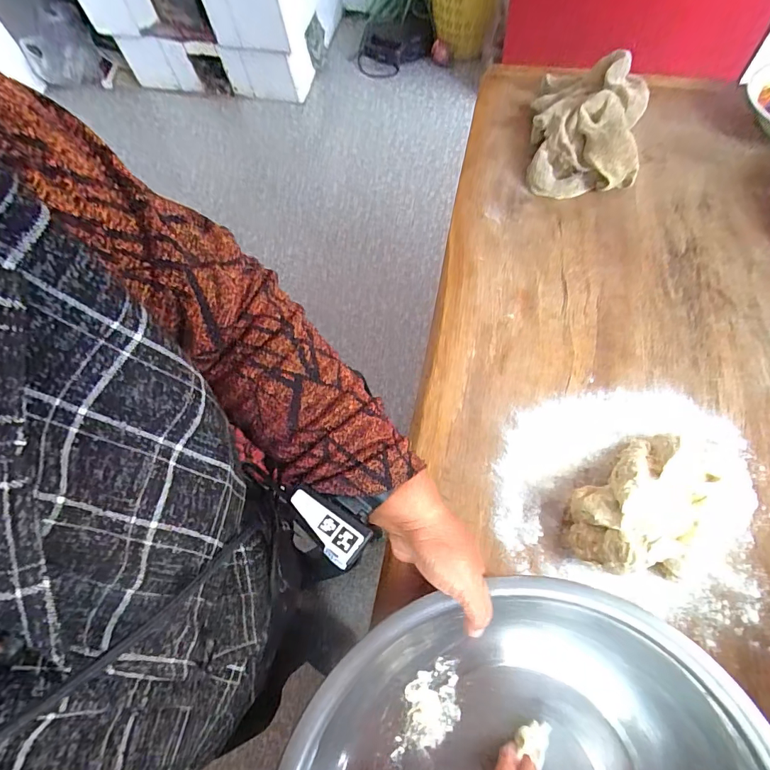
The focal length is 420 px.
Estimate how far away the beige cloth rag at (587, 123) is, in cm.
65.9
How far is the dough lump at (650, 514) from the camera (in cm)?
45.1
